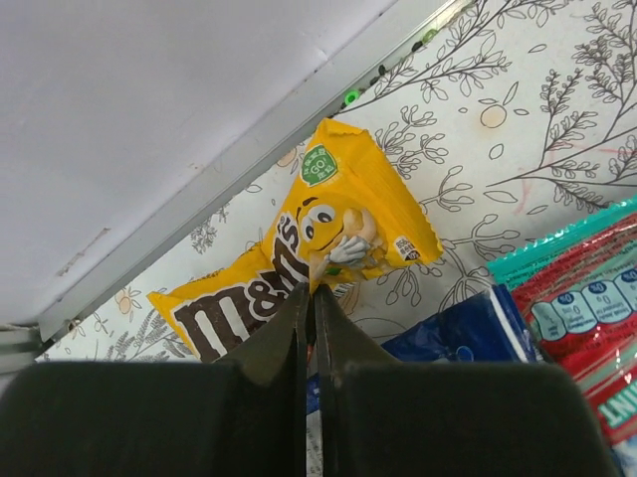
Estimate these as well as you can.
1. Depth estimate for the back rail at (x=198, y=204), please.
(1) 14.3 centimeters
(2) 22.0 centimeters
2
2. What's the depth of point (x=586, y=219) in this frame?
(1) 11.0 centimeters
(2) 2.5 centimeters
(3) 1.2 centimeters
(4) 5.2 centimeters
1
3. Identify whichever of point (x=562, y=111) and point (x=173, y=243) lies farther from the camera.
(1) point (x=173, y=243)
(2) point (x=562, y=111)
1
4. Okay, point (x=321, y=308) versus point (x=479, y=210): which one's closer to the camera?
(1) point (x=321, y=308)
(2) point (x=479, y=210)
1
